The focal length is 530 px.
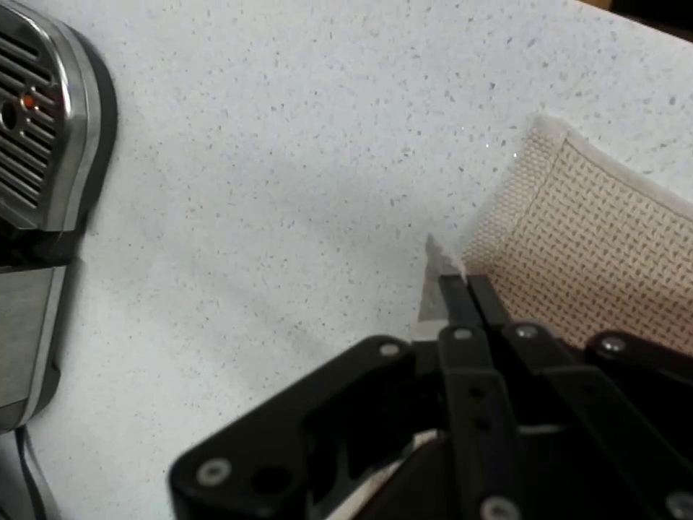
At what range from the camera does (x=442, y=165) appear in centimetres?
27.6

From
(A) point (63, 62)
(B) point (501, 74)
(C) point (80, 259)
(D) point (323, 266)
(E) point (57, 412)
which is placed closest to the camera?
(B) point (501, 74)

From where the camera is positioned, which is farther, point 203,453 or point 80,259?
point 80,259

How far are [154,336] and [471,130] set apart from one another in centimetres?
28.5

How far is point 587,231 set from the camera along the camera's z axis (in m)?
0.25

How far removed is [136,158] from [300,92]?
0.15 m

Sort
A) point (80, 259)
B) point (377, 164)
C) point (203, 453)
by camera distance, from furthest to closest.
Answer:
1. point (80, 259)
2. point (377, 164)
3. point (203, 453)

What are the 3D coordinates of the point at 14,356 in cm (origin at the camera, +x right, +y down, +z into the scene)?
(-25.6, 7.4, 42.0)

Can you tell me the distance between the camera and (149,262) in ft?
1.31

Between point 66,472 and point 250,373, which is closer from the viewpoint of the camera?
point 250,373

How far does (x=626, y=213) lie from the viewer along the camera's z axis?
23.6 cm

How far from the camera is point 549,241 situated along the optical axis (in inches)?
10.02

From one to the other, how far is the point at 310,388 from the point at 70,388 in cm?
44.8

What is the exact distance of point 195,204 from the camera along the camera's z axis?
367mm

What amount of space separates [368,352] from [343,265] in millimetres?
199

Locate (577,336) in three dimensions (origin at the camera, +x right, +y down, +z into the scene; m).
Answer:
(0.113, 0.037, 0.255)

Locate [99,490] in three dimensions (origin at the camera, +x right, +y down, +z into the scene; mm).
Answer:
(-218, 204, 481)

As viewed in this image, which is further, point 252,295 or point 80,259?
point 80,259

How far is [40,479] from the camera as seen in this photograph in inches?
20.65

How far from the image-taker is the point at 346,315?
32.1 cm

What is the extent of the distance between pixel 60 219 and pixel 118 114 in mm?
86

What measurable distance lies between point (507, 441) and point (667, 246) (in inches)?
7.59

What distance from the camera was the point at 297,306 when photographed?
0.34 m
